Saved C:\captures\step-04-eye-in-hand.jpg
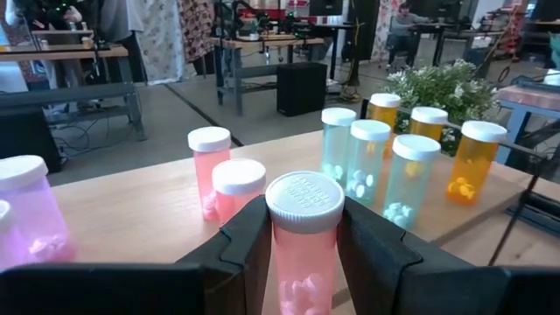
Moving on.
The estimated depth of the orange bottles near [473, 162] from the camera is 20.9 centimeters.
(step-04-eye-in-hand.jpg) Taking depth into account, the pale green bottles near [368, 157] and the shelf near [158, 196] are 16.6 centimeters apart.
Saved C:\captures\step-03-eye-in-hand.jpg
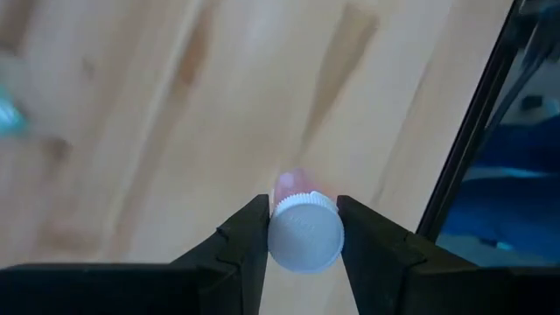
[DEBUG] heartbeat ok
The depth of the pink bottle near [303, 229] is 8.9 centimeters.
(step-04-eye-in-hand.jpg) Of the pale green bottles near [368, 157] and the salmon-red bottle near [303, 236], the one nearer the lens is the salmon-red bottle.
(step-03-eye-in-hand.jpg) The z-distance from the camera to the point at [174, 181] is 21.0 centimeters.
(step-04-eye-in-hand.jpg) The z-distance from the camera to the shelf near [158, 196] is 22.7 centimeters.
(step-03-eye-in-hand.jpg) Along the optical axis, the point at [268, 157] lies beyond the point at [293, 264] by 13.0 centimeters.
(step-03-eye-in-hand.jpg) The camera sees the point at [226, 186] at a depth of 21.8 centimeters.
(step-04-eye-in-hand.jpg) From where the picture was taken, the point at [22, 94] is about 220.2 centimeters away.
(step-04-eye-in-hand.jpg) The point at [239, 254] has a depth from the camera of 6.2 centimeters.
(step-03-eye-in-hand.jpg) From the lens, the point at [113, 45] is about 19.0 centimeters away.
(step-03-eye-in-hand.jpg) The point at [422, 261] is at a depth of 6.0 centimeters.
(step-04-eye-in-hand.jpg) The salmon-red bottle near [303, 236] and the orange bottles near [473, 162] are 18.0 centimeters apart.
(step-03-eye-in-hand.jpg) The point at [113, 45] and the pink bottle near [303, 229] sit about 18.7 centimeters from each other.
